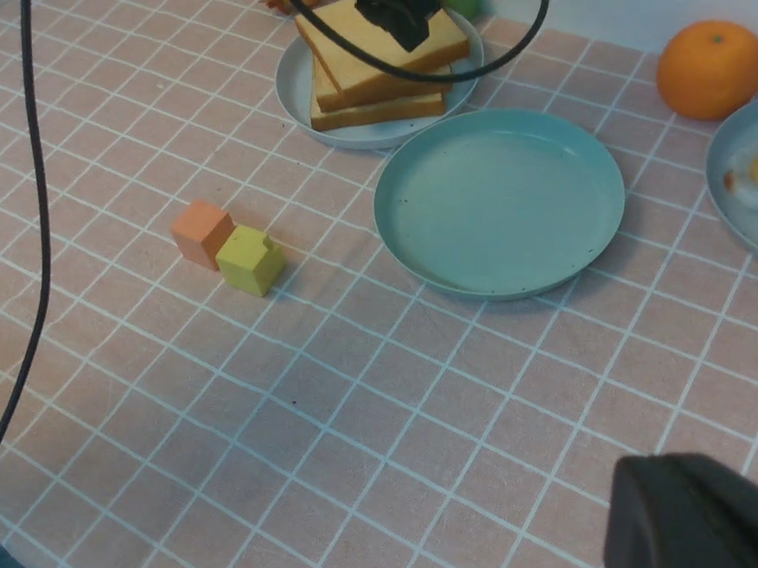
- Does the mint-green plate have a width larger than 0.11 metres? (Y/N)
- Y
- How far back from the lens is the top slice (m)? No need to be exact.
- 0.66 metres
- Report the depth value at the mint-green plate. (Unit: m) No need to be exact.
- 0.63 metres
